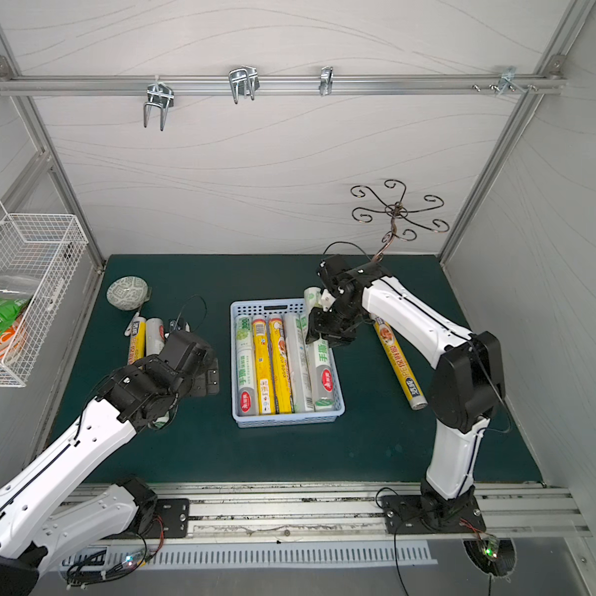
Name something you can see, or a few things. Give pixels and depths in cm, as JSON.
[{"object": "yellow wrap roll long", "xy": [262, 351], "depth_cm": 96.3}, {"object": "white wrap roll left group", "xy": [294, 337], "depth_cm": 98.1}, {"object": "yellow wrap roll", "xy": [138, 326], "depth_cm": 101.3}, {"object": "bronze jewelry tree stand", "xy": [396, 210], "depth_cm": 90.4}, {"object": "metal hook", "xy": [508, 75], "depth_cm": 78.1}, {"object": "white slotted cable duct", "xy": [147, 555], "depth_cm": 69.7}]
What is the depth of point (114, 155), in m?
0.979
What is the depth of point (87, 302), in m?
1.169
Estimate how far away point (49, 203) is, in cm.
99.1
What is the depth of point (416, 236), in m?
0.823
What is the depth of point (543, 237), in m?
0.850
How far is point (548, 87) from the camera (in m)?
0.806
